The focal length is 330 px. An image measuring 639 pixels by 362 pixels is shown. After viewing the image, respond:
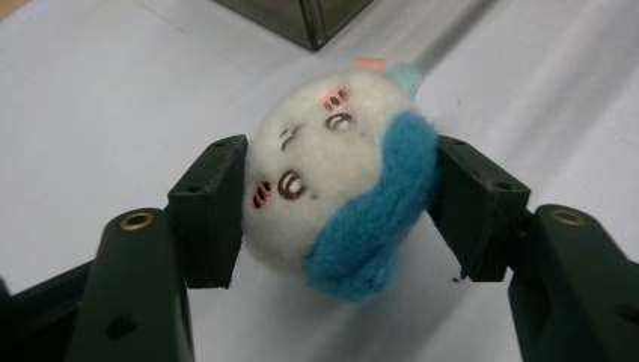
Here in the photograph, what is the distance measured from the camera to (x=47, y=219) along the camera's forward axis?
0.528 feet

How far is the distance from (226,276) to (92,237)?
11.2 centimetres

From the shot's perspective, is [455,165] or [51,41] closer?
[455,165]

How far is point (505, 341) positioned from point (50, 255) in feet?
0.632

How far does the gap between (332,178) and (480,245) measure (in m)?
0.038

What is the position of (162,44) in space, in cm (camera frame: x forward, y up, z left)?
(20.8, 8.7, 10.1)

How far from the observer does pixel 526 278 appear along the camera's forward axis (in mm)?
69

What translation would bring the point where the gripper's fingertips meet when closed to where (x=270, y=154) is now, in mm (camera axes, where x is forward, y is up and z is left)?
(-24, 2, 17)

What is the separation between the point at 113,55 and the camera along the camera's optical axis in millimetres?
212

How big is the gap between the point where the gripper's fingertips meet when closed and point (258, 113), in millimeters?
75

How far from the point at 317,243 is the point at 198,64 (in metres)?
0.160

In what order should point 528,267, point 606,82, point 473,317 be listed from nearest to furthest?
1. point 528,267
2. point 473,317
3. point 606,82

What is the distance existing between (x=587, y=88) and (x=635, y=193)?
5.0cm

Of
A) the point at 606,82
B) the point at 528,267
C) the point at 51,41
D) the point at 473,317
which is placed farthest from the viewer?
the point at 51,41

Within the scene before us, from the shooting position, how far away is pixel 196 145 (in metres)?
0.165

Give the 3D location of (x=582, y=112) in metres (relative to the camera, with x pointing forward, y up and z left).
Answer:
(0.137, 0.029, -0.111)

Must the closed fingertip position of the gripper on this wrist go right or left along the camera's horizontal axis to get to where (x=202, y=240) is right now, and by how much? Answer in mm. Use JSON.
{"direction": "left", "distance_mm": 31}

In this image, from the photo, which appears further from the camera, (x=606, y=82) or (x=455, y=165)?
(x=606, y=82)

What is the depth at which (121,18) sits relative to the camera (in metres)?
0.228

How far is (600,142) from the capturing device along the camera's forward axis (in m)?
0.130

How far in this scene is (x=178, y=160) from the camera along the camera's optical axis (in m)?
0.163

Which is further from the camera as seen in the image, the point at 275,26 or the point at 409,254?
the point at 275,26

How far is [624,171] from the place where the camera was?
123mm

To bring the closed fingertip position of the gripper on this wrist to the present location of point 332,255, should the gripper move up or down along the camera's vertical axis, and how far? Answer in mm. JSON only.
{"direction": "down", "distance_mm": 21}

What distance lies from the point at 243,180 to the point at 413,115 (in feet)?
0.161

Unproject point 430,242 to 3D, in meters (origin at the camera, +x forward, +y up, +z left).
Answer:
(0.123, -0.023, -0.042)

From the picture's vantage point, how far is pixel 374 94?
85 millimetres
